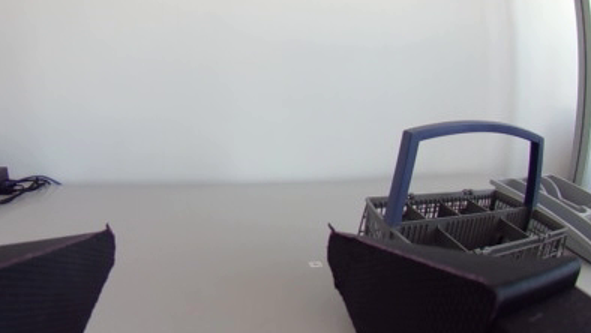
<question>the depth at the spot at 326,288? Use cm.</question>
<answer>The spot at 326,288 sits about 40.7 cm away.</answer>
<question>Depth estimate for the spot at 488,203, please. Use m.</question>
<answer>0.421 m from the camera.</answer>
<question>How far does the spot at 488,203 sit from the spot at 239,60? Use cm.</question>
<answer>It's about 58.7 cm.</answer>
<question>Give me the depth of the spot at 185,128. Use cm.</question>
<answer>I'd estimate 75.0 cm.</answer>
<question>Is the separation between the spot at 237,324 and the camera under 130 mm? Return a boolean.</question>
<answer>False</answer>
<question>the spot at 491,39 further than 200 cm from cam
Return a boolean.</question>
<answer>False</answer>
